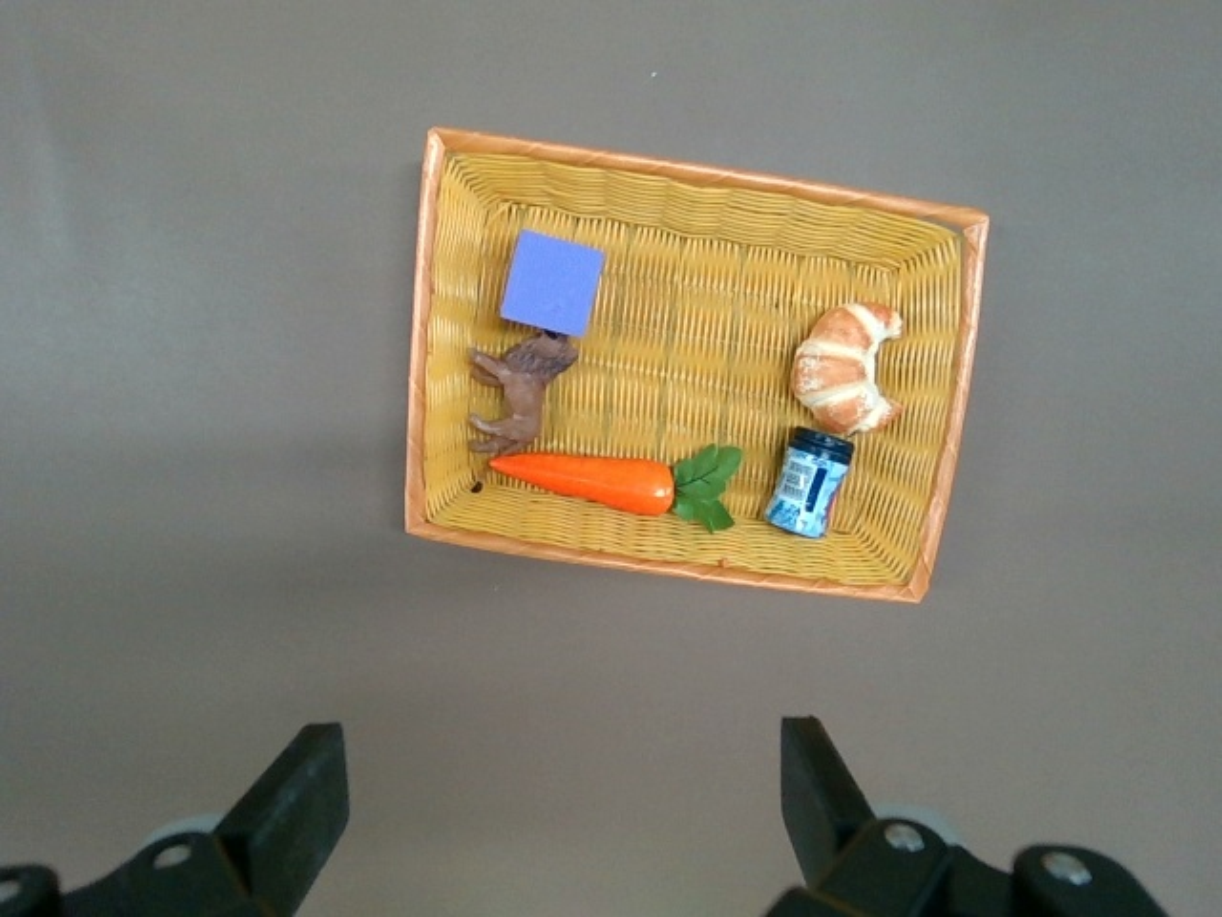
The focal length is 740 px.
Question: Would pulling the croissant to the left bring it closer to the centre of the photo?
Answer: yes

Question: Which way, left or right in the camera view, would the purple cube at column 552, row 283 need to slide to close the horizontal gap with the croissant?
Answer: right

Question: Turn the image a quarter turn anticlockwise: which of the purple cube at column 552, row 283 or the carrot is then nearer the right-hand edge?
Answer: the carrot

